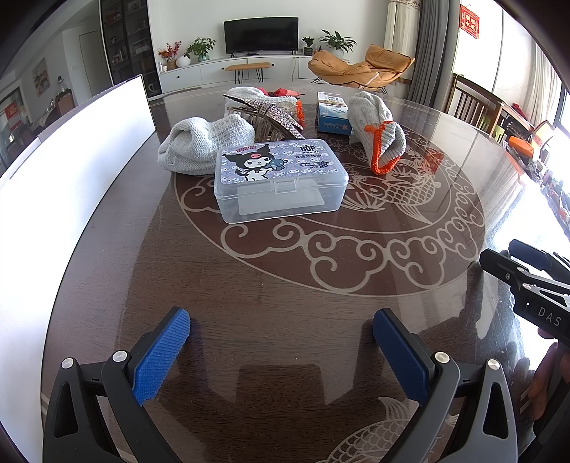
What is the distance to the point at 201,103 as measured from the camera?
13.17 inches

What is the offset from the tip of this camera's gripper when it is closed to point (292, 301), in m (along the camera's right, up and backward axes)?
(0.008, 0.004, 0.010)

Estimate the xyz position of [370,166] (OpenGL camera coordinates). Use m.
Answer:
(0.092, 0.081, -0.198)

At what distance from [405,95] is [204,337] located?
116.95 inches

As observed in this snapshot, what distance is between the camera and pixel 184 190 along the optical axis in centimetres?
17.8

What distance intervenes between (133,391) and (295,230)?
13.1 cm

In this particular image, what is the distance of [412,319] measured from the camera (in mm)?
111

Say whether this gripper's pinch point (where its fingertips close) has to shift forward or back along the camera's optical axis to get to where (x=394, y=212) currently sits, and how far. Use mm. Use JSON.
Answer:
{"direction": "forward", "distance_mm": 31}

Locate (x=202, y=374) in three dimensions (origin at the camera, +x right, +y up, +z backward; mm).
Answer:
(-40, -67, -95)

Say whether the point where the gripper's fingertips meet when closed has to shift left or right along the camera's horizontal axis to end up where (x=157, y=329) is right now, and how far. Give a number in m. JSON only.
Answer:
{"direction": "left", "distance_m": 0.053}

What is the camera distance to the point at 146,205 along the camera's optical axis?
169mm

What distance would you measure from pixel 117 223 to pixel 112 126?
0.131m

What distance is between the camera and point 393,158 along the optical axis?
0.178 m

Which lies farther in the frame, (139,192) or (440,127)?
(440,127)

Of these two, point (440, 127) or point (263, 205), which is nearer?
point (263, 205)

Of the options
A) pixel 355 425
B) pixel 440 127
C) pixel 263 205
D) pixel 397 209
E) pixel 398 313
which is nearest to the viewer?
pixel 355 425

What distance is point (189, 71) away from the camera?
1.891m

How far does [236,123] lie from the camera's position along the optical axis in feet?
0.488

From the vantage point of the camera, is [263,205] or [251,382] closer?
[251,382]

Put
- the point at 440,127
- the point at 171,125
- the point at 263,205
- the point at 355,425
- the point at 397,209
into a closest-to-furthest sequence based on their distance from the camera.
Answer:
the point at 355,425 → the point at 263,205 → the point at 397,209 → the point at 171,125 → the point at 440,127

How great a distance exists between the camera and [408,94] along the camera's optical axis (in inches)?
70.08

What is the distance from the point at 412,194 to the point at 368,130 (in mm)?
73

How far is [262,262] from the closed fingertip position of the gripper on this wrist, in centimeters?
2.7

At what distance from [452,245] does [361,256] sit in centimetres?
9.2

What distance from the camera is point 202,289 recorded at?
0.124 metres

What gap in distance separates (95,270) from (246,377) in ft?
0.467

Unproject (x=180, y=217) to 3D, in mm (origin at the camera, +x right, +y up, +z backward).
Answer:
(-78, 23, -158)
